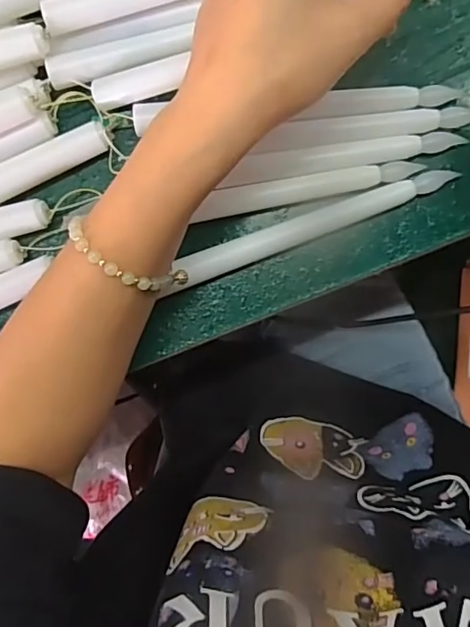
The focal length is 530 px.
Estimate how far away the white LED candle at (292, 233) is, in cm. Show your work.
Endpoints: (182, 273), (454, 171)
Actual size: about 16.2 cm
Apparent size = sqrt((454 - 182)^2 + (273 - 171)^2) = 290 px
Depth = focal length * actual size / apparent size = 530 * 16.2 / 290 = 29.6 cm
